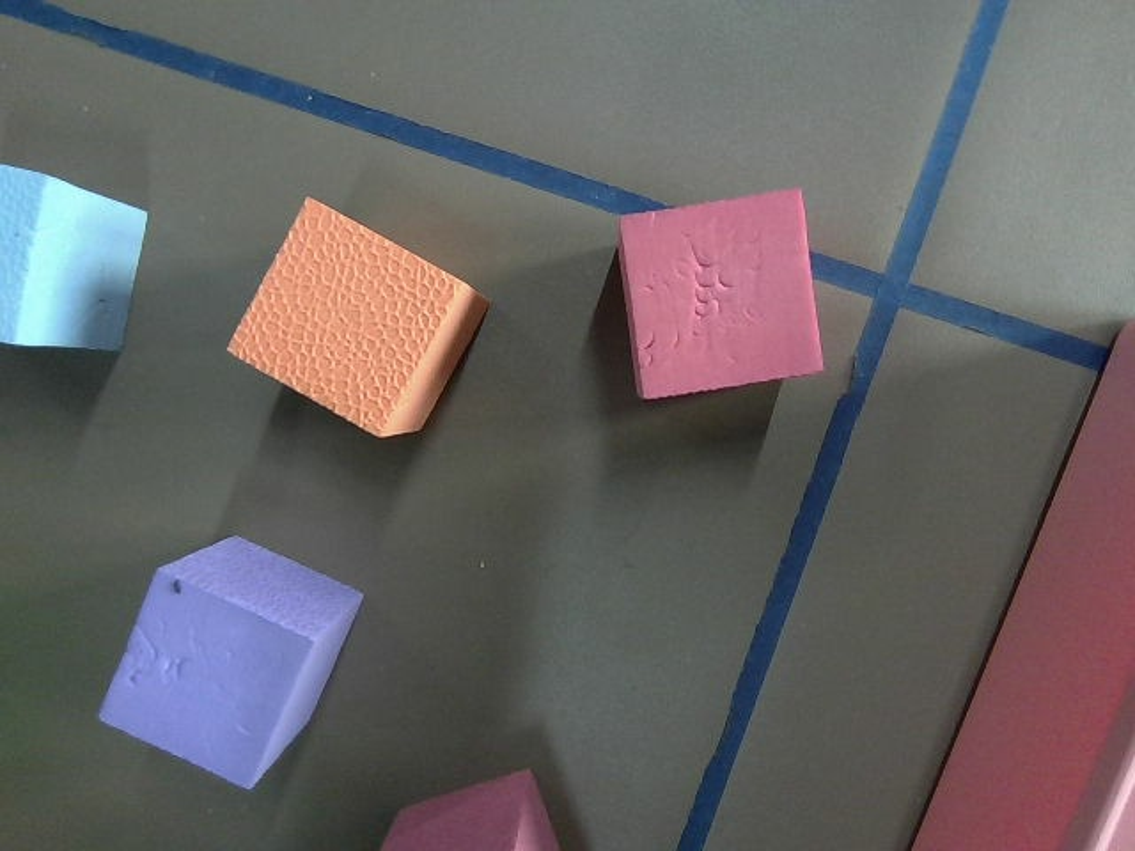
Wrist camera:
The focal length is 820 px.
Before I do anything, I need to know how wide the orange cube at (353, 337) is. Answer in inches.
The orange cube at (353, 337): about 3.0 in.
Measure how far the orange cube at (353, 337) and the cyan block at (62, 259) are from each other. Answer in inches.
I'd say 4.5 in.
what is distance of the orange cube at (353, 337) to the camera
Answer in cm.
Approximately 27.4 cm.
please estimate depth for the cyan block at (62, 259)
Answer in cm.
It's about 29.3 cm away.
